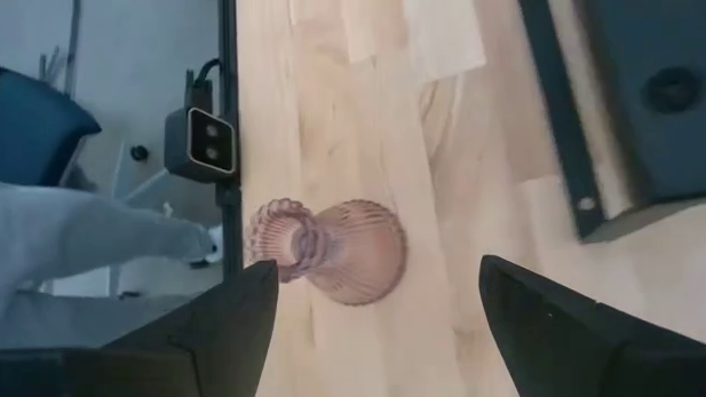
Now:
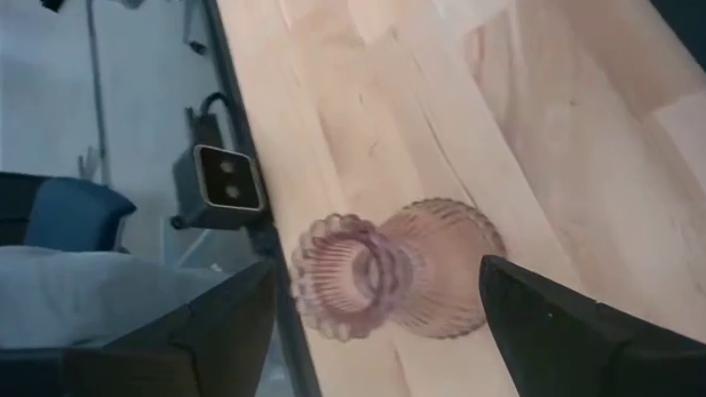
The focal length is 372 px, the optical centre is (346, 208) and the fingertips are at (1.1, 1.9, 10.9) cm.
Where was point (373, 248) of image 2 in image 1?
[306, 227]
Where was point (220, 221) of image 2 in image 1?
[195, 174]
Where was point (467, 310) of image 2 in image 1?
[370, 287]
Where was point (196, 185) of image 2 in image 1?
[184, 142]
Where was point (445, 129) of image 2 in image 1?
[390, 151]
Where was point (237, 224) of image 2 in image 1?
[208, 179]
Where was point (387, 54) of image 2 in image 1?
[364, 77]
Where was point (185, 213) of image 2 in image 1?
[166, 161]
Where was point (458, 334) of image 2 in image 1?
[358, 303]
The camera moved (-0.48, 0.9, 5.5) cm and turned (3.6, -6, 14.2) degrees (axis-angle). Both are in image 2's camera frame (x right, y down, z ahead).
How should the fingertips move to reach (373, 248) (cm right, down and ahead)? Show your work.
Same point in image 1: (306, 227)
Lens distortion: small
Without the rotation = (306, 227) rotated by (-3.6, 6, -14.2) degrees = (353, 255)
Parallax in x = 353 - 373 = -20 px
Pixels from centre = 353 - 346 = 7 px
Depth = (focal length * move right - pixels from centre * move ahead) / parallax = (372 * (-0.48) - 7 * 5.5) / (-20) = (-178.56 - 38.5) / (-20) = -217.06 / (-20) = 10.9 cm
Right of the camera = (x - centre x) * depth / focal length = (373 - 346) * 10.9 / 372 = 0.8 cm
Down from the camera = (y - centre y) * depth / focal length = (248 - 208) * 10.9 / 372 = 1.2 cm
From the fingertips = (right, down, depth) - fingertips = (0.8, 1.2, 10.9) - (1.1, 1.9, 10.9) = (-0.3, -0.7, 0.0) cm
Between the fingers? yes
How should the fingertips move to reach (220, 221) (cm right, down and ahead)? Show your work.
Same point in image 1: (195, 174)
Lens distortion: small
Without the rotation = (195, 174) rotated by (-3.6, 6, -14.2) degrees = (238, 230)
Parallax in x = 238 - 220 = 18 px
Pixels from centre = 238 - 346 = -108 px
Depth = (focal length * move right - pixels from centre * move ahead) / parallax = (372 * (-0.48) - (-108) * 5.5) / 18 = (-178.56 - (-594)) / 18 = 415.44 / 18 = 23.1 cm
Right of the camera = (x - centre x) * depth / focal length = (220 - 346) * 23.1 / 372 = -7.8 cm
Down from the camera = (y - centre y) * depth / focal length = (221 - 208) * 23.1 / 372 = 0.8 cm
From the fingertips = (right, down, depth) - fingertips = (-7.8, 0.8, 23.1) - (1.1, 1.9, 10.9) = (-8.9, -1.1, 12.2) cm
Between the fingers? no
